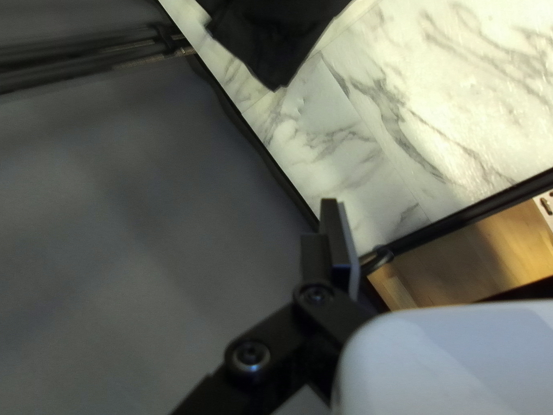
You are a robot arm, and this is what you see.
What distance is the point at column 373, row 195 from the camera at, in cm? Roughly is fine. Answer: around 66 cm
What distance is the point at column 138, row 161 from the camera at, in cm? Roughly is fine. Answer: around 52 cm
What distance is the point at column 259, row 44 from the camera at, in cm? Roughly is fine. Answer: around 60 cm
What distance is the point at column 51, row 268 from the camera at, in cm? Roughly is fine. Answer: around 38 cm
